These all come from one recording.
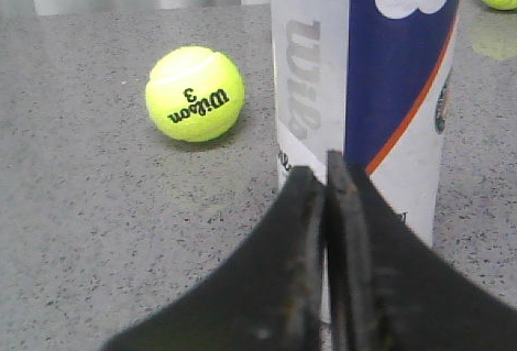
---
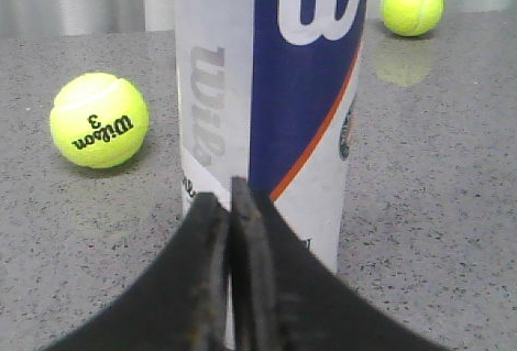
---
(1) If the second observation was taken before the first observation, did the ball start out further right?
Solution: no
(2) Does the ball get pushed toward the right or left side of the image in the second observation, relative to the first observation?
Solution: left
